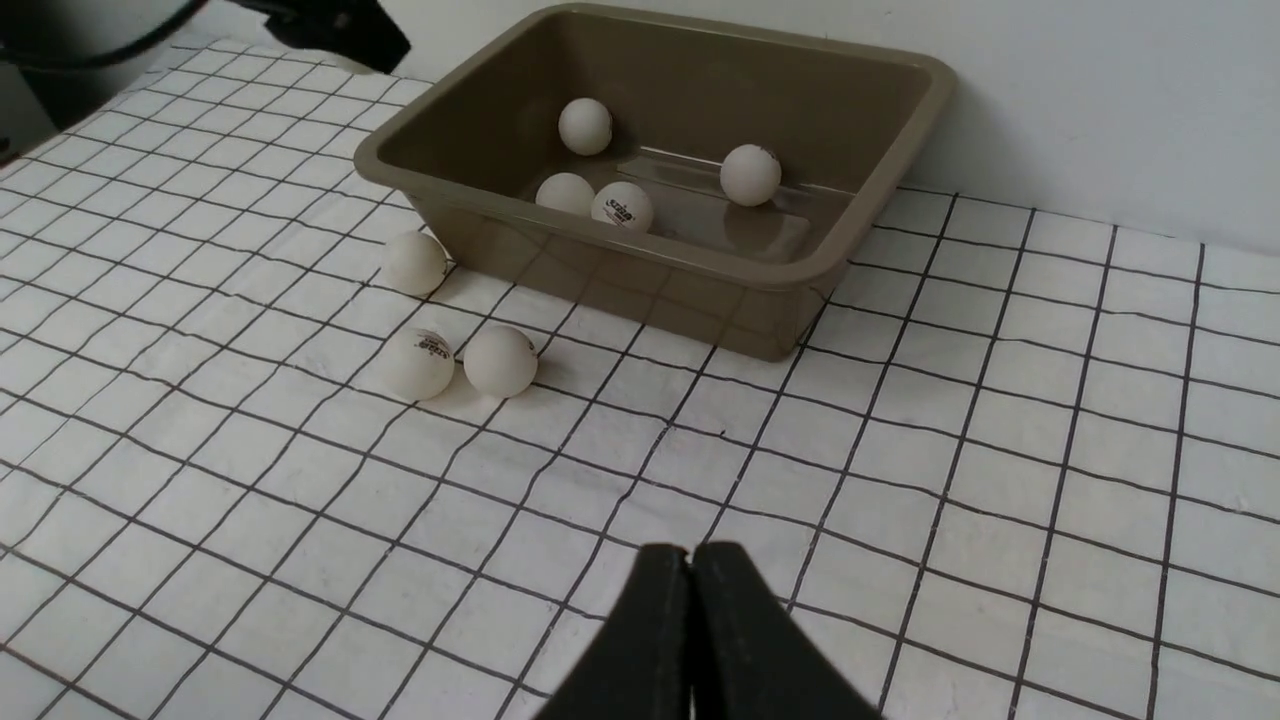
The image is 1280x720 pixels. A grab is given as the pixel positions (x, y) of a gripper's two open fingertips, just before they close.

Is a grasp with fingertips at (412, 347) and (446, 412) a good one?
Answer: Yes

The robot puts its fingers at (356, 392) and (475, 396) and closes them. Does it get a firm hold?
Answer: No

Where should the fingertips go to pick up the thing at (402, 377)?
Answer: [[399, 414], [467, 354]]

